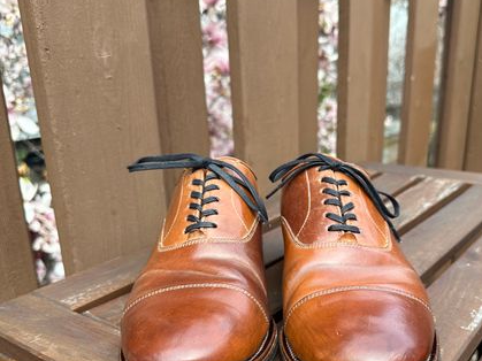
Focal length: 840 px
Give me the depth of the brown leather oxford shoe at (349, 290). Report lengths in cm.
59.0cm
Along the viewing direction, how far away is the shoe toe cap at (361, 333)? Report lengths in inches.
21.7in
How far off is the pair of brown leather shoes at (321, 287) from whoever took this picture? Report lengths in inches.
23.7in
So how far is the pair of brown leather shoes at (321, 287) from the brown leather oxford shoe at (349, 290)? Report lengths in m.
0.022m
